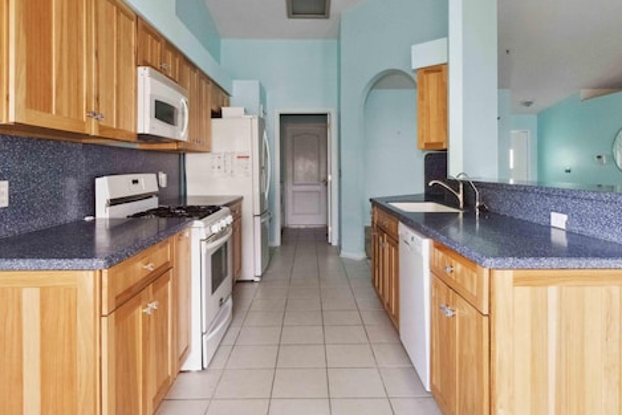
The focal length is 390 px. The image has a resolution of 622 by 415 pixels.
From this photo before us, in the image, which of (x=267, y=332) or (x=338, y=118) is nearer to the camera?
(x=267, y=332)

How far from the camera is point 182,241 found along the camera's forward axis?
215cm

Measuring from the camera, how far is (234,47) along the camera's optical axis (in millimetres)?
5651

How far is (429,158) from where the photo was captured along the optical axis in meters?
3.93

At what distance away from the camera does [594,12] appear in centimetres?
477

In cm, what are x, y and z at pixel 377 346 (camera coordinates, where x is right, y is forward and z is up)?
(43, 264, -90)

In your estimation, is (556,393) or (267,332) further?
(267,332)

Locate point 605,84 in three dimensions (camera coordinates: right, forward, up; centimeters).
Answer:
(555, 732, 234)

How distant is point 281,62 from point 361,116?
1642 mm

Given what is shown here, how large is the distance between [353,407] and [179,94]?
221 centimetres

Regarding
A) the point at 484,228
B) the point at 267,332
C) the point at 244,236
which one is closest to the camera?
the point at 484,228

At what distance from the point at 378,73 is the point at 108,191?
3495mm

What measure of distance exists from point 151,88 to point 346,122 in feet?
10.1

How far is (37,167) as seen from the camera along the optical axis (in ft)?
6.19

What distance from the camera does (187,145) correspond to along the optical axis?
3142 mm

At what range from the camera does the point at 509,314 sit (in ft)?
4.25

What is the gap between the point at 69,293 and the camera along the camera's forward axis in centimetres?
130

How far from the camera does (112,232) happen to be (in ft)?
5.98

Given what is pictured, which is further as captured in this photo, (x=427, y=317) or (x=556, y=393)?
(x=427, y=317)

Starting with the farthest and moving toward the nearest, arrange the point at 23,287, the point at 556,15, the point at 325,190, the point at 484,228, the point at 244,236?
the point at 325,190
the point at 556,15
the point at 244,236
the point at 484,228
the point at 23,287

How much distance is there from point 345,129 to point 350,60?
34.8 inches

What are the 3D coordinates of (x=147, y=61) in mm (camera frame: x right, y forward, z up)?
(-998, 2321, 895)

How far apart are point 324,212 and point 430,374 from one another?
6015 mm
